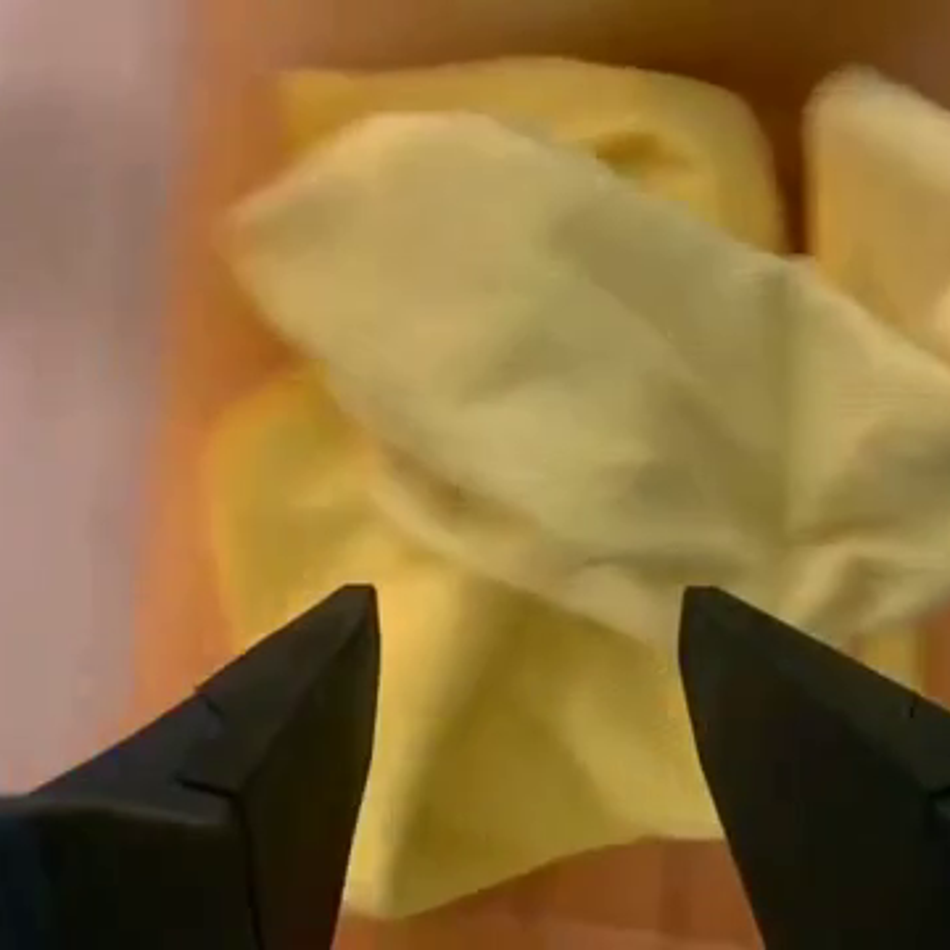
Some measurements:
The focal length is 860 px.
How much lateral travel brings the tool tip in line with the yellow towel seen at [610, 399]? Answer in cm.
1.8 right

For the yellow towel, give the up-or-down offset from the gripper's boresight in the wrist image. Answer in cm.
1.5 up

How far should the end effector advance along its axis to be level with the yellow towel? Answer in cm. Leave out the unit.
6.2

